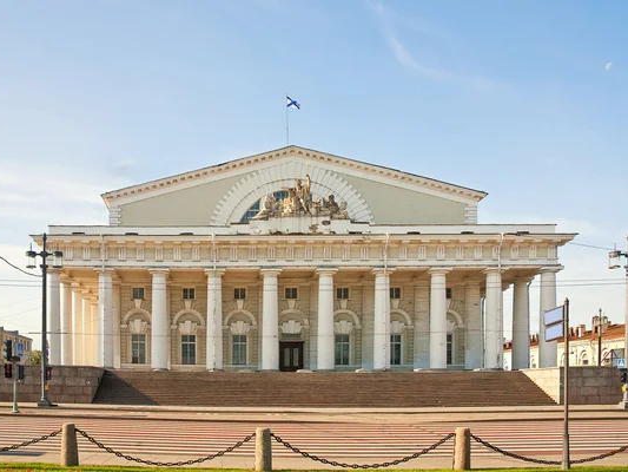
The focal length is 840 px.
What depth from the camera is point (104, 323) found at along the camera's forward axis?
5319 centimetres

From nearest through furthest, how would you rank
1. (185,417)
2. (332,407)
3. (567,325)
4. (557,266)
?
(567,325)
(185,417)
(332,407)
(557,266)

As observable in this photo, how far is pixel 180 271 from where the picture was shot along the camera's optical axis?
56015 mm

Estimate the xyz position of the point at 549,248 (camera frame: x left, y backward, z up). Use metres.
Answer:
(-15.13, -53.95, -0.79)

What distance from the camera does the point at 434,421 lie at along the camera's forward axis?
108ft

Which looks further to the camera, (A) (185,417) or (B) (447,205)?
(B) (447,205)

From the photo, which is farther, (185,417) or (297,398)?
(297,398)

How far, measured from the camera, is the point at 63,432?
1832cm

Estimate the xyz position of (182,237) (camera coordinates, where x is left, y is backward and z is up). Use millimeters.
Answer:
(8382, -53666, -112)

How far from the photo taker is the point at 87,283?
6013 cm

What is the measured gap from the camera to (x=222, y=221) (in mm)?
57829

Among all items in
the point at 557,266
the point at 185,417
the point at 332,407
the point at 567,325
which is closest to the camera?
the point at 567,325

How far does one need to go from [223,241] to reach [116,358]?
39.5 feet

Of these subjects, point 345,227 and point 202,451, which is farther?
point 345,227

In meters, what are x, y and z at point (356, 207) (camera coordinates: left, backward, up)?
(-2.93, -58.22, 1.99)

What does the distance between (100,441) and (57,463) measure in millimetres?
5443

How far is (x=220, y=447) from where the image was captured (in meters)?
22.9

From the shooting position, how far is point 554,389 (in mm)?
43854

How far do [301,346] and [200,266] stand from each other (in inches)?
388

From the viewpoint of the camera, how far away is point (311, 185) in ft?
192

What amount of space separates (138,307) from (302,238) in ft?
44.8

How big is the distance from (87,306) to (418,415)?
35.2 meters

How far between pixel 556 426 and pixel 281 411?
13.1 m
